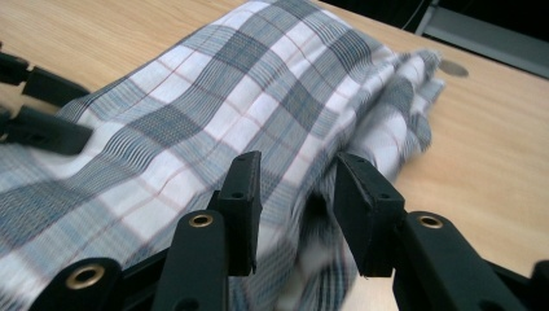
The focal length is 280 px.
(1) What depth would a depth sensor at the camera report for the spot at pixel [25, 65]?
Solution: Roughly 8.0 in.
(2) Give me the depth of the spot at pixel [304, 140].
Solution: 9.5 in or so.
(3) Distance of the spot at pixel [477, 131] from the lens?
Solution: I'd say 11.6 in.
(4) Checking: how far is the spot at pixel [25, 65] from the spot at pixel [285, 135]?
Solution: It's about 7.8 in.
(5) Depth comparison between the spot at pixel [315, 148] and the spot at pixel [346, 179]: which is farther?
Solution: The more distant is the spot at pixel [315, 148].
